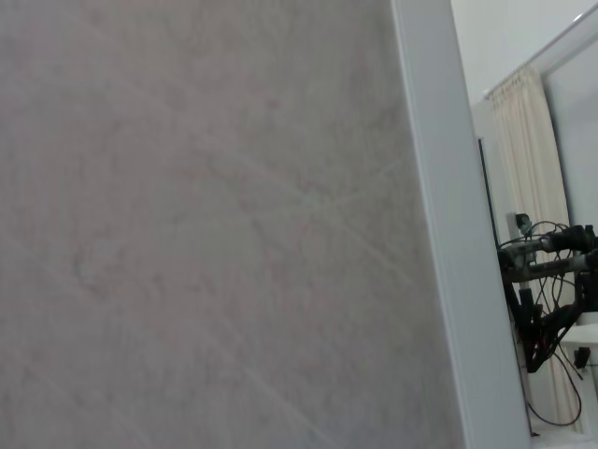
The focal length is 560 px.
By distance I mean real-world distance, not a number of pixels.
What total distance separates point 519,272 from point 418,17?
1121 mm

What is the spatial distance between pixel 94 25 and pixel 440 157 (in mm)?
332

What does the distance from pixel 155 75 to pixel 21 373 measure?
0.272 metres

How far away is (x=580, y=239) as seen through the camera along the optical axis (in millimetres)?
1439

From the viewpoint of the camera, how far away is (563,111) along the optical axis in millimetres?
2583

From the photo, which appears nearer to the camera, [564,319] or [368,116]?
[368,116]

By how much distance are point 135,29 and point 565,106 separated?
8.112 feet

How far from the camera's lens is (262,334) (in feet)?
1.544

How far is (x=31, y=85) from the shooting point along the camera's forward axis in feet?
1.626

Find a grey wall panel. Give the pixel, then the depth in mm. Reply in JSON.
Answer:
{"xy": [206, 225], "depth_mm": 485}

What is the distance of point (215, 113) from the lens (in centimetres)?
50.6

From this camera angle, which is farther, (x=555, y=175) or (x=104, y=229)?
(x=555, y=175)

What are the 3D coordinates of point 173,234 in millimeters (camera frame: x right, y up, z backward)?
(-112, -7, -481)

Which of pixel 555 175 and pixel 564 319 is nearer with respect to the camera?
pixel 564 319

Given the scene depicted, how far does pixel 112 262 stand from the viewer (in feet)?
1.549

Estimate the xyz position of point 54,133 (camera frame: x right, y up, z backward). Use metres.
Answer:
(-0.215, 0.079, -0.489)

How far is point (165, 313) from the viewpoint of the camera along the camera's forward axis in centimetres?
46.7

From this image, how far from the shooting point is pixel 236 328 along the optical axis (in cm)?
47.0
